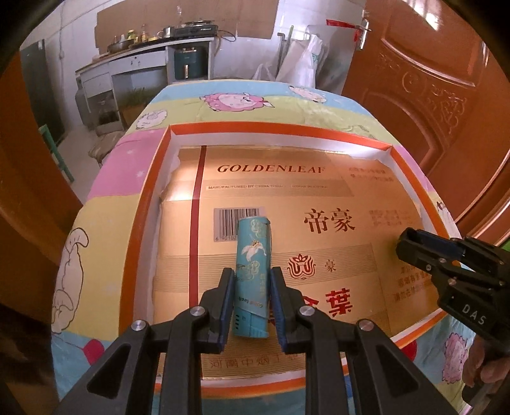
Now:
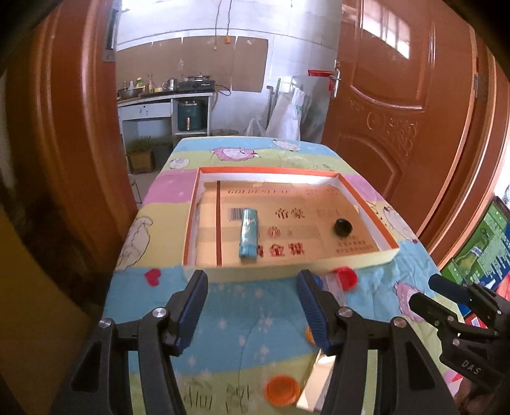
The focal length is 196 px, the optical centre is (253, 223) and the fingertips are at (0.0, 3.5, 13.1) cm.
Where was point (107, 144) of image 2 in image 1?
out of view
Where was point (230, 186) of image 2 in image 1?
[224, 157]
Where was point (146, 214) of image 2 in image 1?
[81, 222]
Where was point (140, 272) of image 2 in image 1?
[78, 343]
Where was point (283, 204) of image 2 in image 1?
[318, 200]
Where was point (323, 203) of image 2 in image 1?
[376, 198]
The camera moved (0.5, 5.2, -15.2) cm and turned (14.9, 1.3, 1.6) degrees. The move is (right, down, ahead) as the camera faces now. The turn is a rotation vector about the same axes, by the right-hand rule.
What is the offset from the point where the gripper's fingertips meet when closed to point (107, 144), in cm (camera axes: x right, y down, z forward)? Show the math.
Match in image 1: out of view, so can't triangulate
Estimated depth: about 18.2 cm
Right of the camera: about -18.5 cm
Down from the camera: about -10.0 cm
Offset = (right, down, depth) - fingertips = (-18.5, -10.0, 18.2) - (0.0, 3.5, 13.1) = (-18.5, -13.5, 5.1) cm
Would closing now pinch that exact spot? no
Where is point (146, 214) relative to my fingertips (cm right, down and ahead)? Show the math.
Match in image 1: (81, 222)
Lens distortion: too large to triangulate
Estimated depth: about 27.9 cm
Right of the camera: about -17.1 cm
Down from the camera: about -1.4 cm
Offset = (right, down, depth) - fingertips = (-17.1, -1.4, 27.9) - (0.0, 3.5, 13.1) = (-17.1, -4.9, 14.8) cm
Would closing now pinch that exact spot? no
